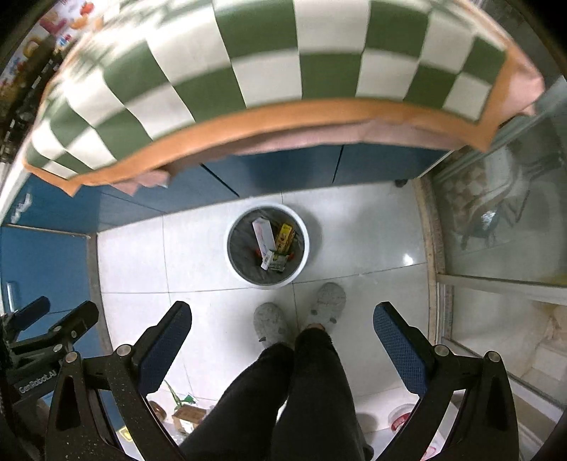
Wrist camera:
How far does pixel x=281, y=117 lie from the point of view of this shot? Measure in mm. 275 millimeters
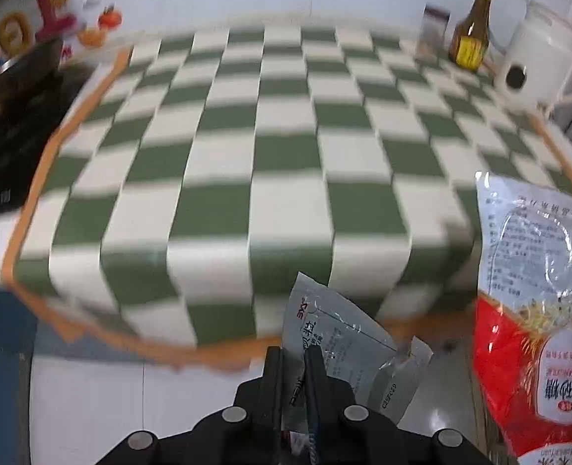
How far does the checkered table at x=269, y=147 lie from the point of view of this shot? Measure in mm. 352 millimeters
